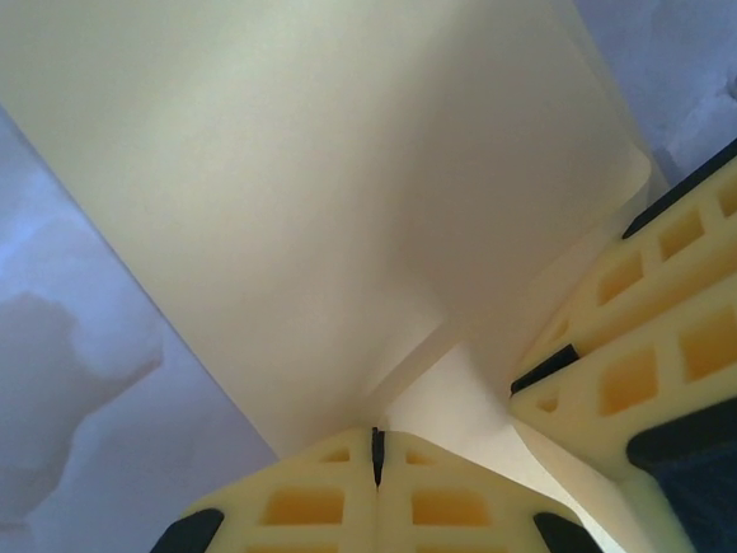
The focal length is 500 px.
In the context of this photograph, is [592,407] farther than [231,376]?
No

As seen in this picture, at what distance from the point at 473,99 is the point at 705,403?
0.220 ft

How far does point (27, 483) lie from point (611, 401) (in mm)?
94

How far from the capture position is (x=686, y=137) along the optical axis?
10.8 centimetres

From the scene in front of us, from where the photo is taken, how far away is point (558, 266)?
10.3 centimetres

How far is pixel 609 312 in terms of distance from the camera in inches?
3.20

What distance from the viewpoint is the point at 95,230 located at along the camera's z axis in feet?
0.273

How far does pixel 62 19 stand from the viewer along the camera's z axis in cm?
8.0

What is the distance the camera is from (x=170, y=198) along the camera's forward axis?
0.281ft

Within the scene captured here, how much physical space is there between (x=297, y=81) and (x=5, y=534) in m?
0.091

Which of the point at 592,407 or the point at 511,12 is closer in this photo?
the point at 592,407

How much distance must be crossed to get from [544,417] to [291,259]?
1.97 inches

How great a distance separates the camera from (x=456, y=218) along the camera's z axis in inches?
3.82

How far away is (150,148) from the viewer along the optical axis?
0.277 ft

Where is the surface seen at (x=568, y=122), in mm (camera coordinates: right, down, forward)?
(41, -32, 102)

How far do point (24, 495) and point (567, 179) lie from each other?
11.5 cm

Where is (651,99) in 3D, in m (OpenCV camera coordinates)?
(0.061, -0.038, 0.106)

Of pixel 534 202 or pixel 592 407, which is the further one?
pixel 534 202

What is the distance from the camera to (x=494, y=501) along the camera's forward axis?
0.067 m

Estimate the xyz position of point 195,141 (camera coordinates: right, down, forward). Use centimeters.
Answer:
(-3.0, -2.3, 8.6)

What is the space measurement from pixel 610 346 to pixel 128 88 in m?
0.088
